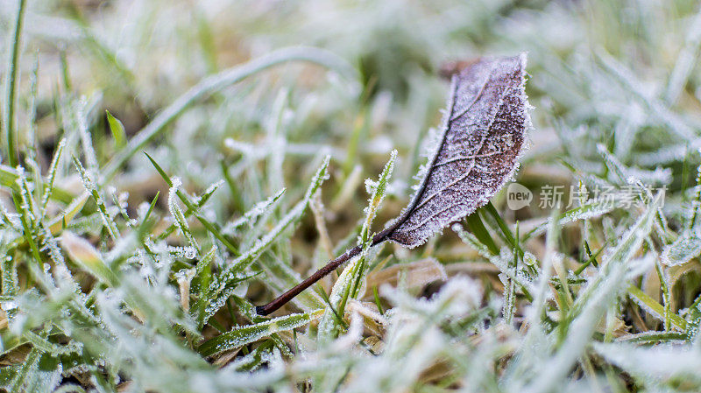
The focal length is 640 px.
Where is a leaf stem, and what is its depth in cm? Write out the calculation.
Location: (321, 274)
Edges: (258, 312), (394, 227)
Span in the image = √((394 − 258)² + (312 − 227)²) = 160 px
Real span ≈ 3.2 cm
Depth = focal length × real span ÷ span in the image = 640 × 3.2 ÷ 160 = 12.8 cm
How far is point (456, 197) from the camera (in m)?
0.130
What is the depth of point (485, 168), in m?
0.130
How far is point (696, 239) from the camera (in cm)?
12.8
